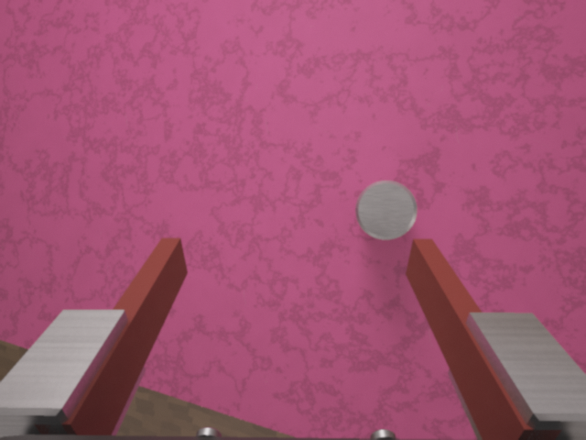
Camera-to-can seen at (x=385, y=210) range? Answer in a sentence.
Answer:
The distance from the camera to the can seen at (x=385, y=210) is 39.6 cm.
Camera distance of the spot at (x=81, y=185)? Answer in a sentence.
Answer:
The distance from the camera to the spot at (x=81, y=185) is 67.4 cm.
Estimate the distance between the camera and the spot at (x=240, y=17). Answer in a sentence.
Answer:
The distance from the camera to the spot at (x=240, y=17) is 58.2 cm.
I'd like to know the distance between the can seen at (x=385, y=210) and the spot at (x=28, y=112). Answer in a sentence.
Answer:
The distance from the can seen at (x=385, y=210) to the spot at (x=28, y=112) is 81.4 cm.
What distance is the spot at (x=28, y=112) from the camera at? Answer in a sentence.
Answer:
The spot at (x=28, y=112) appears at a camera distance of 72.3 cm.
